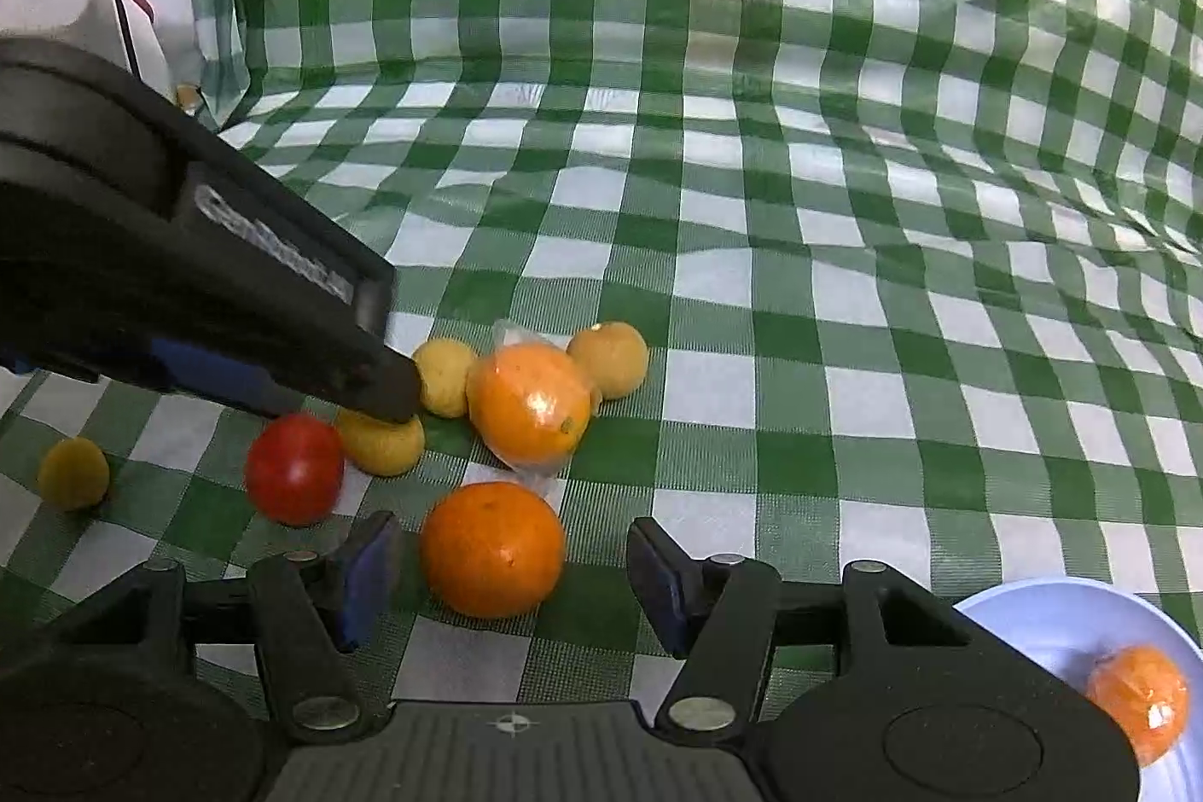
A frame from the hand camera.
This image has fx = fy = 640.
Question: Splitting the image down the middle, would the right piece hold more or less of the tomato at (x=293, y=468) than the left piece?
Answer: less

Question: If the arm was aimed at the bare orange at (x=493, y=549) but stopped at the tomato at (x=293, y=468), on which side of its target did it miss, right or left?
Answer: left

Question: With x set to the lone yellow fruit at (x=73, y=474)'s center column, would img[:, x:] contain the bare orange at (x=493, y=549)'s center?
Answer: yes

